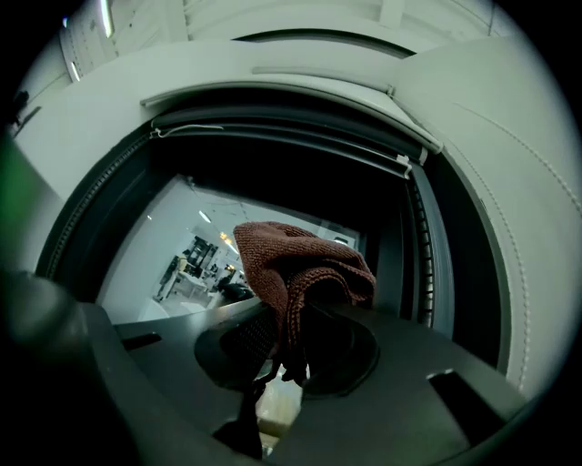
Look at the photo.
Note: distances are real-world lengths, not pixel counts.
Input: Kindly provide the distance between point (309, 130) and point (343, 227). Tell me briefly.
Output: My estimate is 23.8 cm.
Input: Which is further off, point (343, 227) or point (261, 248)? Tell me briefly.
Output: My answer is point (343, 227).
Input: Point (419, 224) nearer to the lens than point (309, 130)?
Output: yes
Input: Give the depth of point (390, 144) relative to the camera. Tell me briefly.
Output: It's 15.8 cm away.
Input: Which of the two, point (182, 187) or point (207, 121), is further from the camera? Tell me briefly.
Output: Point (182, 187).
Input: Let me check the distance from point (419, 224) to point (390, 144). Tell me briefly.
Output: Just about 13.1 cm.
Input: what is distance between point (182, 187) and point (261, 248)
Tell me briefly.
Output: My estimate is 62.7 cm.
